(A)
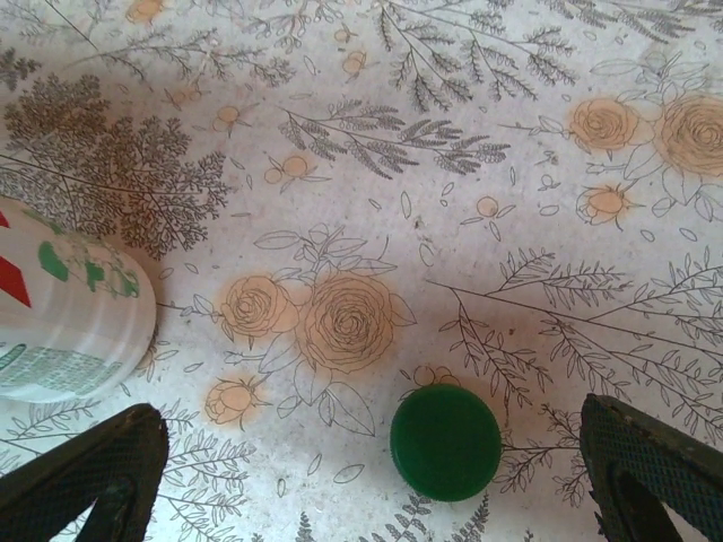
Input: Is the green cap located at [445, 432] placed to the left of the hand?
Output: no
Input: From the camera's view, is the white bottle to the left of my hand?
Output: yes
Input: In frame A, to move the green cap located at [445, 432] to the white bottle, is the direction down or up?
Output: up
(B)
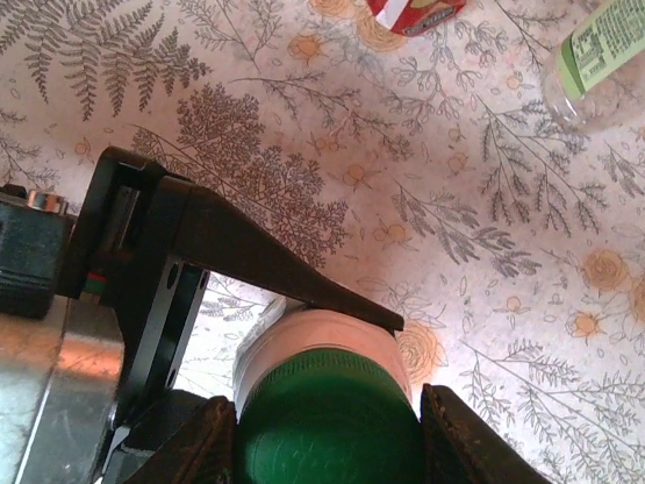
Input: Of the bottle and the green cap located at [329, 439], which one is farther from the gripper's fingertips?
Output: the bottle
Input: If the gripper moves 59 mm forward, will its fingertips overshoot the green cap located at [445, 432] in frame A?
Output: yes
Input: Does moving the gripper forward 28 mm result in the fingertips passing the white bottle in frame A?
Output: no
